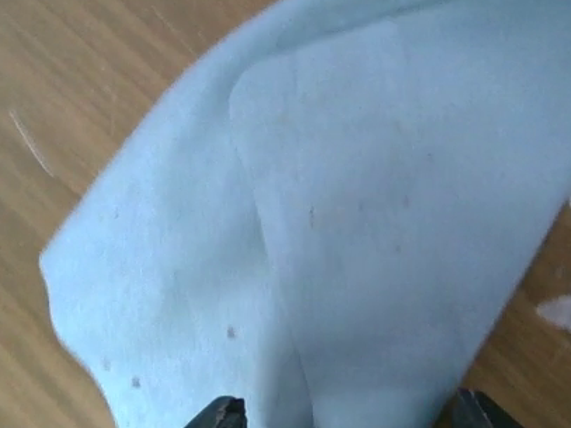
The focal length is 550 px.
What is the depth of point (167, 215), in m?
0.101
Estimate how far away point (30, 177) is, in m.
0.117
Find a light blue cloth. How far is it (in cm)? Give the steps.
Location: (306, 242)
Edges: (230, 36), (538, 245)
Size in pixels = √((538 - 230)² + (245 - 36)²) = 372 px
True size ≈ 6.3 cm
Distance = focal length × true size / size in pixels = 550 × 6.3 / 372 = 9.3 cm
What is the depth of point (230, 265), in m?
0.102
